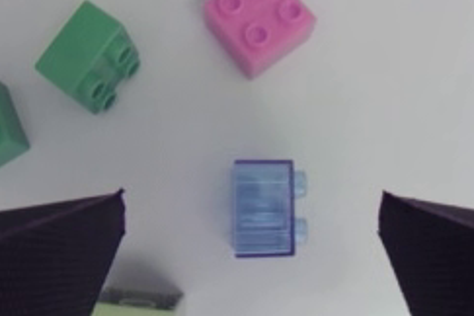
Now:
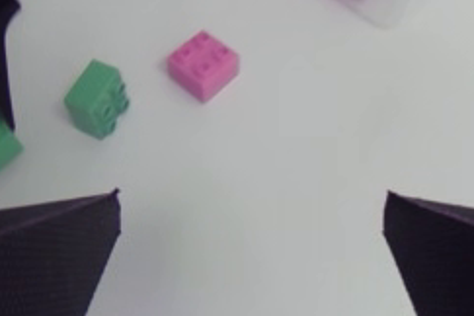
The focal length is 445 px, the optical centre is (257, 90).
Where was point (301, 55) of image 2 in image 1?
[403, 23]
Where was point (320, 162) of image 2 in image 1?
hidden
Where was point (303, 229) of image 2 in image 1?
[351, 290]
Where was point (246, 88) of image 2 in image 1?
[317, 64]
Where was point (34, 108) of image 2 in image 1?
[14, 49]
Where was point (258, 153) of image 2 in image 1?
[316, 171]
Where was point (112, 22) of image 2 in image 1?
out of view
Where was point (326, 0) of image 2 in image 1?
out of view
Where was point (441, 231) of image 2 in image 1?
on the gripper
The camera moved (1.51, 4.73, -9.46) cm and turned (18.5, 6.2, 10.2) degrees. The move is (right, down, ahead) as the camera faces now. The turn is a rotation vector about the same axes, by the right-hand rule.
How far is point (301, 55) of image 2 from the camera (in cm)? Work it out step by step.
Match in image 1: (403, 23)
Lens distortion: too large to triangulate
Depth ≈ 29.6 cm
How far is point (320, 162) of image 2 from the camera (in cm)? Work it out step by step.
Match in image 1: hidden, so can't triangulate
Depth ≈ 25.2 cm
